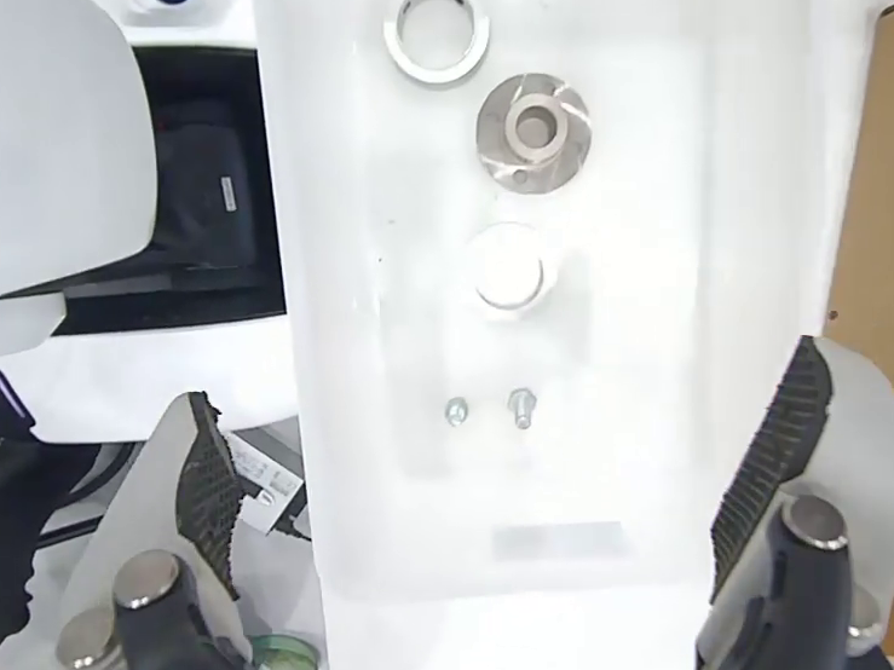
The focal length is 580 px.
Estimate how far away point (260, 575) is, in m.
1.154
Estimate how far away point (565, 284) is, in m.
0.303
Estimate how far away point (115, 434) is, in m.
0.732
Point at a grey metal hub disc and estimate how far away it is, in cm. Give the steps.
Pixel: (536, 131)
Opposite edges: (533, 73), (533, 194)
Size in pixels = 194 - 73 = 121 px
True size: about 5.5 cm
Distance = focal length * true size / size in pixels = 580 * 5.5 / 121 = 26.4 cm
